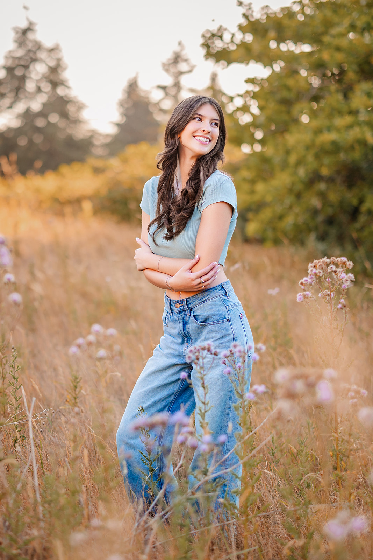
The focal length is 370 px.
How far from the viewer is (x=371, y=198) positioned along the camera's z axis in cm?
518

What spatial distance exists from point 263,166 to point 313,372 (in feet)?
20.1

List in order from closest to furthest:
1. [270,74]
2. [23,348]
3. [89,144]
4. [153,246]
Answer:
[153,246] → [23,348] → [270,74] → [89,144]

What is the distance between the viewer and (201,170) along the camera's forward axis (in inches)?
81.7

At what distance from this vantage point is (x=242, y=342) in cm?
188

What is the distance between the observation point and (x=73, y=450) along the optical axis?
151 centimetres

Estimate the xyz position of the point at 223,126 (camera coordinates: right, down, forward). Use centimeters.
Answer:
(23, -95, 230)

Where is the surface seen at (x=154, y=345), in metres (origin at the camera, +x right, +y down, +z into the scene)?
(-0.22, 0.45, 2.53)

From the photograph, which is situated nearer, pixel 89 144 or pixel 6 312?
pixel 6 312

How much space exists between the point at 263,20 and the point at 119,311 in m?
4.95

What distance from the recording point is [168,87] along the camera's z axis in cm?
3088

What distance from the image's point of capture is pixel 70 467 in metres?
1.96

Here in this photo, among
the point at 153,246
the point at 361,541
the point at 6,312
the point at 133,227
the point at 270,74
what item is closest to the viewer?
the point at 361,541

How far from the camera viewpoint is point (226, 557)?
1.43 meters

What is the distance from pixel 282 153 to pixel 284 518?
17.1 feet

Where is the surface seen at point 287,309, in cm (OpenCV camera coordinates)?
(122, 35, 448)

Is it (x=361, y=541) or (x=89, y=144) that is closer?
(x=361, y=541)

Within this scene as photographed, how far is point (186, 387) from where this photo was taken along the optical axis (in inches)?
80.4

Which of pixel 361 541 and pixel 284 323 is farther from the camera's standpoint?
pixel 284 323

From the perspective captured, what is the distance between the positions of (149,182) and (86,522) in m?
1.78

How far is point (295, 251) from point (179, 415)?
609cm

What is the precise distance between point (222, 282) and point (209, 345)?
0.41 m

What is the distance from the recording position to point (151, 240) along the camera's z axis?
2.21 m
